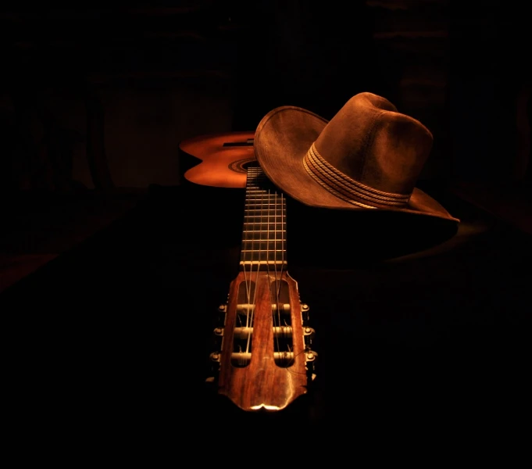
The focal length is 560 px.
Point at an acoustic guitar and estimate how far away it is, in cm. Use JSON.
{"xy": [257, 289], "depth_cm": 73.8}
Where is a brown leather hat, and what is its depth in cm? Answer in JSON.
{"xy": [348, 157], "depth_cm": 88.8}
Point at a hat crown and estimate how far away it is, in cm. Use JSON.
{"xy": [375, 144], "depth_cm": 86.3}
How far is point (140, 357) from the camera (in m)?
0.768
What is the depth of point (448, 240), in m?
1.080
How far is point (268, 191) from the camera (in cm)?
100.0
